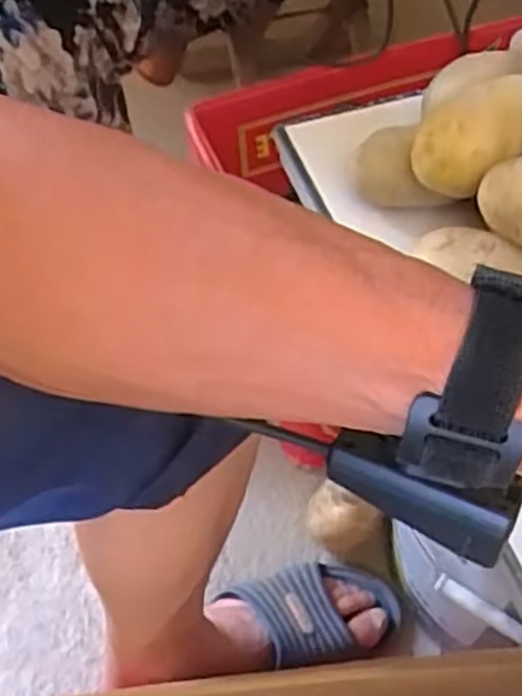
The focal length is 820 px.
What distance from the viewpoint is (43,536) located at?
2.632ft

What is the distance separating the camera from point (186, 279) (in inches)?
9.47

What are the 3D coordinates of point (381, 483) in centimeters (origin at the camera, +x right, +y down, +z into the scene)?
(4.3, 4.9, 28.9)

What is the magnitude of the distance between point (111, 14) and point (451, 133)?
311 millimetres

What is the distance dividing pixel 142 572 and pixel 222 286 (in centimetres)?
28.1

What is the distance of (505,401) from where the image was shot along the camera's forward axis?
23.0 cm

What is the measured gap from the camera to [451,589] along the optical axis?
1.845 ft

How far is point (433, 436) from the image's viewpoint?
0.782ft

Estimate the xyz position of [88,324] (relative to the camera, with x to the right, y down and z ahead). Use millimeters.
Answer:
(-51, -6, 250)

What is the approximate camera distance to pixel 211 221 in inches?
9.69

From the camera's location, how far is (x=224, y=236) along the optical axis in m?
0.243

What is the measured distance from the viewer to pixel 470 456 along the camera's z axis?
9.30 inches

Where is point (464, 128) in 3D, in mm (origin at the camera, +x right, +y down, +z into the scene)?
(101, -107, 403)

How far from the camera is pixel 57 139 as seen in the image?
10.16 inches
